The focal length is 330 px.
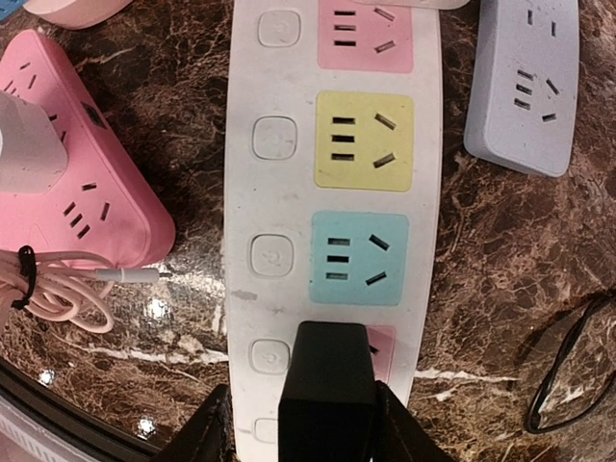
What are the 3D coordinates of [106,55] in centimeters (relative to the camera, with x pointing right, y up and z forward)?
(-10.4, 9.5, 14.0)

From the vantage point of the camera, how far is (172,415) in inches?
6.79

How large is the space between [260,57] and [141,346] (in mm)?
159

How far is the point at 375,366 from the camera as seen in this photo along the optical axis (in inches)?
4.74

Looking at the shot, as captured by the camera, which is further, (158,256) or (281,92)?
(158,256)

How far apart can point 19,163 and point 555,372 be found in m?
0.260

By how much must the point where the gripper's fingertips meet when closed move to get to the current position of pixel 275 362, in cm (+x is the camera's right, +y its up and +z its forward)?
(-1.0, 0.0, 3.0)

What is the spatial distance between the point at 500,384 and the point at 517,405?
1.05 inches

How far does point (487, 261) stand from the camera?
0.457 feet

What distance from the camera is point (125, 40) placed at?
13.7 cm

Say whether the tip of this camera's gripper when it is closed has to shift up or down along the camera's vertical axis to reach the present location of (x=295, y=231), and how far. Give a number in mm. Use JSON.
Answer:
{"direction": "up", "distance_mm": 52}

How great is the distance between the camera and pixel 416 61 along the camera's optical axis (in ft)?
0.329

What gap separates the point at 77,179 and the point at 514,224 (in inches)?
7.85

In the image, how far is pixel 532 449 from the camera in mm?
155

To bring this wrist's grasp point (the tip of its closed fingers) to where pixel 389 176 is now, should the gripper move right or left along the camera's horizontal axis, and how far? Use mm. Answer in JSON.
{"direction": "right", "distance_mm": 30}

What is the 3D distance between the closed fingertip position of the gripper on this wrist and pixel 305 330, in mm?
25

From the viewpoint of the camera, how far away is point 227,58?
0.444 ft

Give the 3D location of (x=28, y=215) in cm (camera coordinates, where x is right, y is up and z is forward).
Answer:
(-12.6, 0.8, 11.7)

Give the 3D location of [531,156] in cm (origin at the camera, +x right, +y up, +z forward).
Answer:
(9.0, 2.9, 10.4)

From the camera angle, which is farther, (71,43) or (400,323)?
(71,43)

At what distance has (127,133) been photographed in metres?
0.146

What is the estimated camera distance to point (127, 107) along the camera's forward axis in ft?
0.470

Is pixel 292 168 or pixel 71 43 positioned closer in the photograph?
pixel 292 168

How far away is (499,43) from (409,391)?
146 millimetres

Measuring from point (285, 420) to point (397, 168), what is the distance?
0.279 ft
